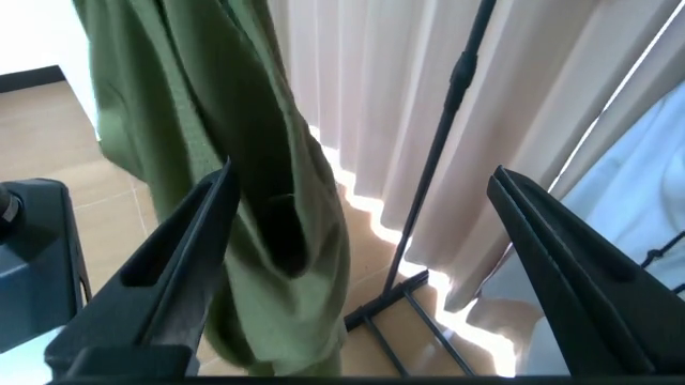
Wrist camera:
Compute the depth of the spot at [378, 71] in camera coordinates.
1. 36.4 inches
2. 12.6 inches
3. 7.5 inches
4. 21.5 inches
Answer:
1
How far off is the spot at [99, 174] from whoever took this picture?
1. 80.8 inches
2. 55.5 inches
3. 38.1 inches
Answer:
2
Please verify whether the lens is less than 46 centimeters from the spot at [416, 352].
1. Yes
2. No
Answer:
2
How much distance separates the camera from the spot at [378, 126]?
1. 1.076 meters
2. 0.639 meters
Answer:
1
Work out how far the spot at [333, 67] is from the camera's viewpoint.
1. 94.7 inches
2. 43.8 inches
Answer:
2
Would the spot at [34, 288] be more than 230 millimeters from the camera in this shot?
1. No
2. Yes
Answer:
2
